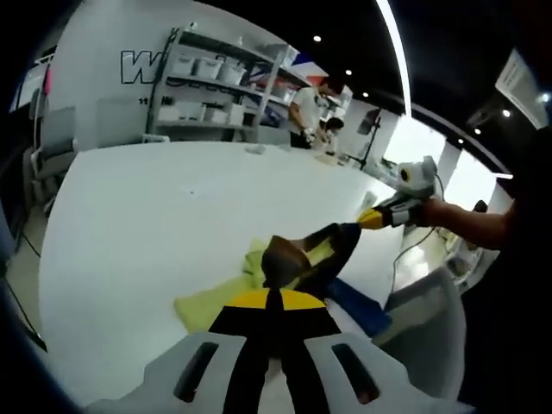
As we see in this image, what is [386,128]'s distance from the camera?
456.5 centimetres

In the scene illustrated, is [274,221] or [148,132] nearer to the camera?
[274,221]

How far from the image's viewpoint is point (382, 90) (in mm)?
3678

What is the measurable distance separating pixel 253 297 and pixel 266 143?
1.517 metres

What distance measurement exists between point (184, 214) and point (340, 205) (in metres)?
0.630

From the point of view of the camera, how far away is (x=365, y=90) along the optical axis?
4146 millimetres

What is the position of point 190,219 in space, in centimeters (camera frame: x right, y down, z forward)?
(-21.7, 3.1, 40.9)

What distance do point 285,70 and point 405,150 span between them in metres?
4.233

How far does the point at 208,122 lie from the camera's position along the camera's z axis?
81.55 inches

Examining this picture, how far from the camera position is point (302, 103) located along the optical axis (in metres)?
1.762

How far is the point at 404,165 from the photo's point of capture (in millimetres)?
282

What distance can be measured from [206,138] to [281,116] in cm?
177.6

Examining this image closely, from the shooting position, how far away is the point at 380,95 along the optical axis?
391.6 centimetres

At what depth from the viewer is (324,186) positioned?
3.105 ft

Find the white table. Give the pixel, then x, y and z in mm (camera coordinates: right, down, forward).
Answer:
(155, 216), at (-298, 22, 370)

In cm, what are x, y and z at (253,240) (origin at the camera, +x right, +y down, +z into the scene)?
(-6.1, 7.8, 42.2)

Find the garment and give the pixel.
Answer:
(302, 259)

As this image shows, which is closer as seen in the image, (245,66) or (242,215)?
(242,215)

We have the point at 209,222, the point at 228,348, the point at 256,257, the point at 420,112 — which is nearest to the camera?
the point at 228,348
